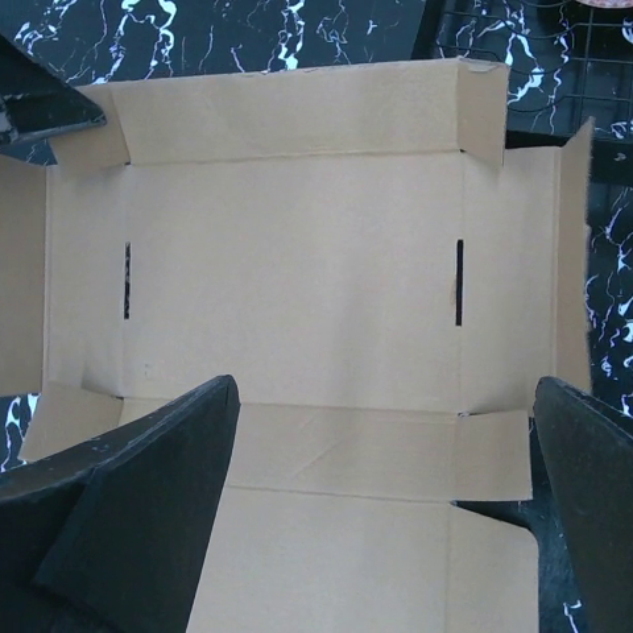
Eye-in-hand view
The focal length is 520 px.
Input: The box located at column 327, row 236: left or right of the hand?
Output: left
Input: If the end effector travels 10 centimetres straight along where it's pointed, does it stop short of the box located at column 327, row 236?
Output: yes
